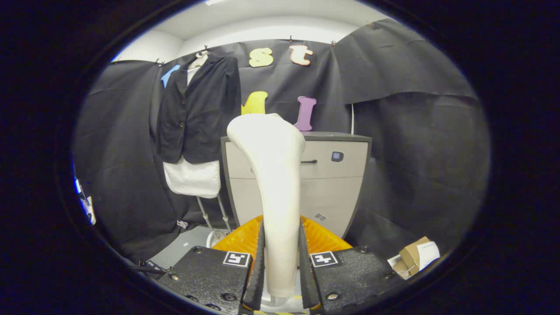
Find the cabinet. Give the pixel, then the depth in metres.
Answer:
[337,184], 0.507 metres

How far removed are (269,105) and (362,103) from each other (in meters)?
0.642

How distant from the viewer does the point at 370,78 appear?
1.938ft

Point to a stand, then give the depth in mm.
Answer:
[224, 215], 756 mm

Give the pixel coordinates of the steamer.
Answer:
(271, 184)

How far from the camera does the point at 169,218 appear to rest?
105.2 cm

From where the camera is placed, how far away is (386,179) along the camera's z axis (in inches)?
26.72

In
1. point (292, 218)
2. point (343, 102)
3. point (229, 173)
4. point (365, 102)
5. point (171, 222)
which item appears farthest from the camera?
point (171, 222)

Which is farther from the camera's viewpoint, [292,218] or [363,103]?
[363,103]

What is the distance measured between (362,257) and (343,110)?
109.0cm

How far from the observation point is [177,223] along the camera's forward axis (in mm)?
1128

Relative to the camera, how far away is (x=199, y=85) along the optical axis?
1.497 feet

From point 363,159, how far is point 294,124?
25.47 inches

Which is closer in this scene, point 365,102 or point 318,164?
point 318,164

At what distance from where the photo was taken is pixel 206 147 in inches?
20.03

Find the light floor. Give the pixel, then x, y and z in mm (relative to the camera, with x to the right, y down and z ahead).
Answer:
(184, 249), at (-912, 908, 827)

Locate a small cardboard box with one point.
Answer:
(413, 256)

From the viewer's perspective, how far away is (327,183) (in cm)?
50.5

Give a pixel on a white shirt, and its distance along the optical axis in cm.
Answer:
(192, 177), 51.3 cm

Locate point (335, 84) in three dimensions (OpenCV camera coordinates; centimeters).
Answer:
(40.1, -70.6, 90.1)

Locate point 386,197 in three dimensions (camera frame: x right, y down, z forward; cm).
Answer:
(61.6, 23.3, 67.1)

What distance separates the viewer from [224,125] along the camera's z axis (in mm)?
520

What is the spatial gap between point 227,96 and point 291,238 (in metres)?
0.603
